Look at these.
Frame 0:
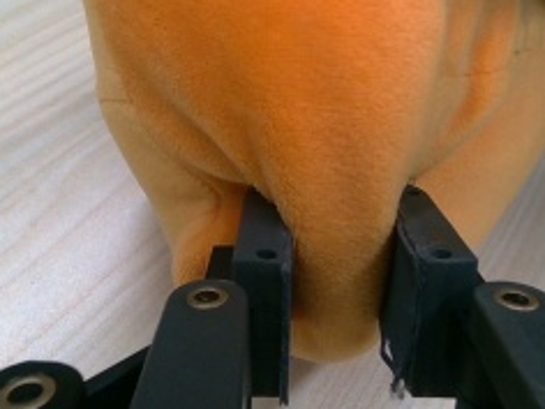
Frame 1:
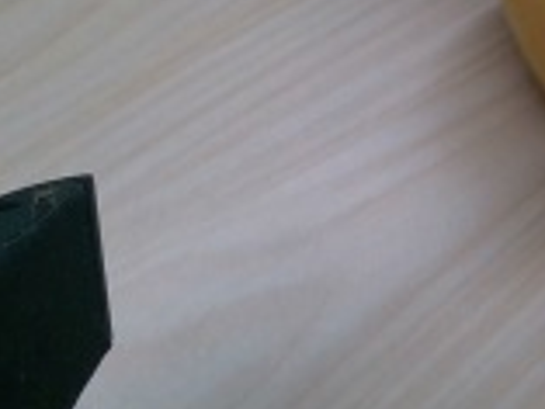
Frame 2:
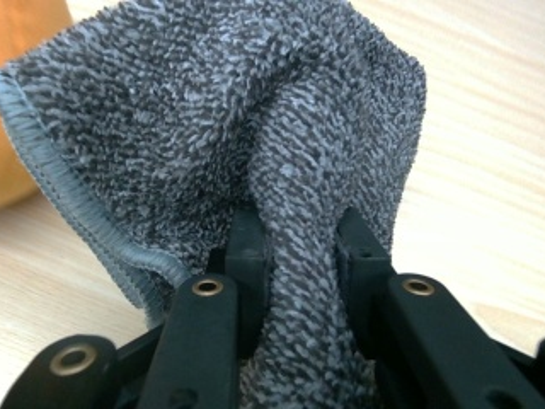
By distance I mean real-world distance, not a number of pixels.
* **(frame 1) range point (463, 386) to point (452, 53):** 4 in
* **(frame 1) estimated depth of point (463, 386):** 7 in
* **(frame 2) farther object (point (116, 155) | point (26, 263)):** Point (26, 263)
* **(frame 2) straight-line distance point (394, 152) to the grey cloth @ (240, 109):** 2 in
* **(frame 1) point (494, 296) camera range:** 7 in
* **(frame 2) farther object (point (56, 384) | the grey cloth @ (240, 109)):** The grey cloth @ (240, 109)
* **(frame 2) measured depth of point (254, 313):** 3 in
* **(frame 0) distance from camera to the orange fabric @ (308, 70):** 3 in
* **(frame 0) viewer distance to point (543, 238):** 7 in
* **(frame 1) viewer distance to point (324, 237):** 7 in
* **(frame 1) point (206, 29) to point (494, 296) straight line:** 5 in
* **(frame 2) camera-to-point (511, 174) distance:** 10 in
